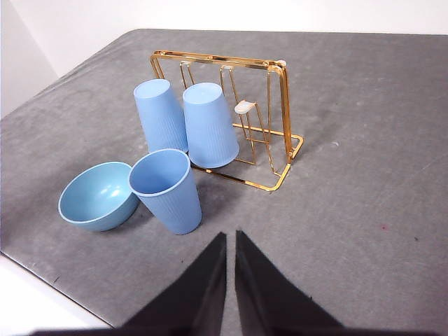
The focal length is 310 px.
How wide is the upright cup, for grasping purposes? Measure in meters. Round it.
0.07 m

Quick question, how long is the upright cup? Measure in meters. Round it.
0.12 m

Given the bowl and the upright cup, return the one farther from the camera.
the bowl

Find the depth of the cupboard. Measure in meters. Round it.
0.43 m

